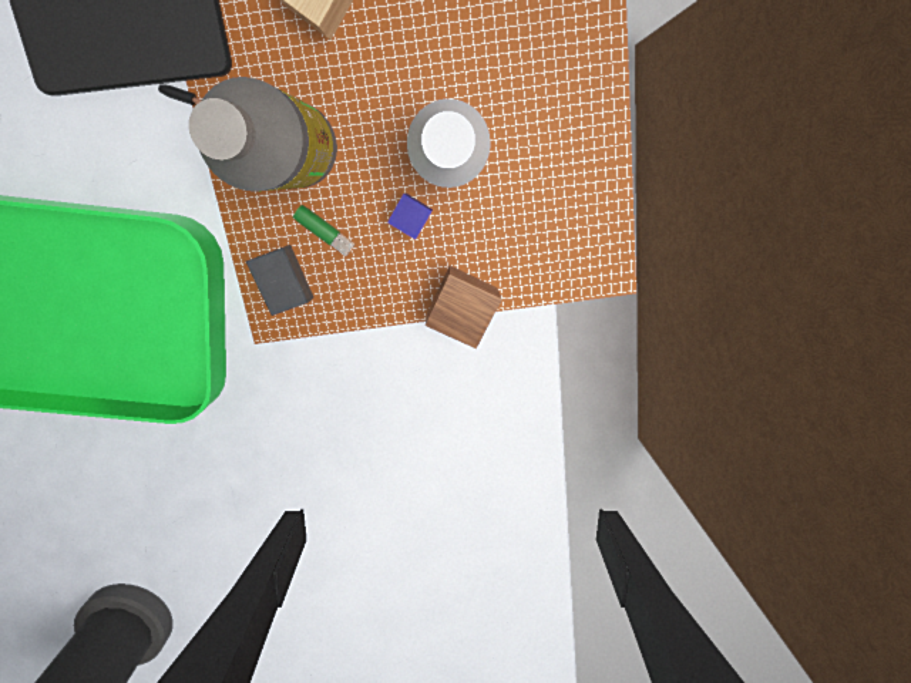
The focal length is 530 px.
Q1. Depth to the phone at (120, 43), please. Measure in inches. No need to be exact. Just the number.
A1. 15

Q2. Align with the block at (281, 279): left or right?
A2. left

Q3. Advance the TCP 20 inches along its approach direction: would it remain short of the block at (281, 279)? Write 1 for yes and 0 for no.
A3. 0

